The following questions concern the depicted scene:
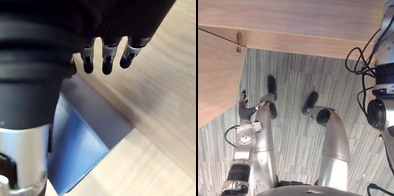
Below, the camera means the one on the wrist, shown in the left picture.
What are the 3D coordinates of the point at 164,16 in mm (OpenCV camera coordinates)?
(37, -46, 73)

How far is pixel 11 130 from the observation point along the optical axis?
5.7 centimetres

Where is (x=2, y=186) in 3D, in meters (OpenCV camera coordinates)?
(-0.062, 0.058, 0.071)

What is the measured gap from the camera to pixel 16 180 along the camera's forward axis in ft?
0.223

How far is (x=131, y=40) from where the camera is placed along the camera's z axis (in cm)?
9.3

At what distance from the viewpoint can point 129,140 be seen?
0.995 feet

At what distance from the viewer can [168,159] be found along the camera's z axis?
28.4cm

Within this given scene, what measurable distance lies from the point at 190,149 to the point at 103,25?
0.797ft

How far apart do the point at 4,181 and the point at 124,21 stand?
0.118m

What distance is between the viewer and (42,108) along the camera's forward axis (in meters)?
0.058

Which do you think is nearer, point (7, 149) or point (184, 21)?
point (7, 149)

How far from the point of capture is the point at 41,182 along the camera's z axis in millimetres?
76

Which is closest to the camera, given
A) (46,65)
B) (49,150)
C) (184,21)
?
(46,65)

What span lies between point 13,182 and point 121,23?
11.3cm

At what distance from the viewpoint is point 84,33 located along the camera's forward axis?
67 millimetres

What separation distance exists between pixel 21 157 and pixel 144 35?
0.354ft

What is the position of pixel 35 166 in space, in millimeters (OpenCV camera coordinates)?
(-38, 42, 70)

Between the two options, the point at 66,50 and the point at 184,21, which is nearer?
the point at 66,50

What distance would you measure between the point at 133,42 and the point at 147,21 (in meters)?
0.020

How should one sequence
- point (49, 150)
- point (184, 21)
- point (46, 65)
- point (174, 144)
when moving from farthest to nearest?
point (174, 144) → point (184, 21) → point (49, 150) → point (46, 65)

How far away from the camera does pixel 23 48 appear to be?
46 millimetres

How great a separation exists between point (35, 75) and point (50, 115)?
23mm
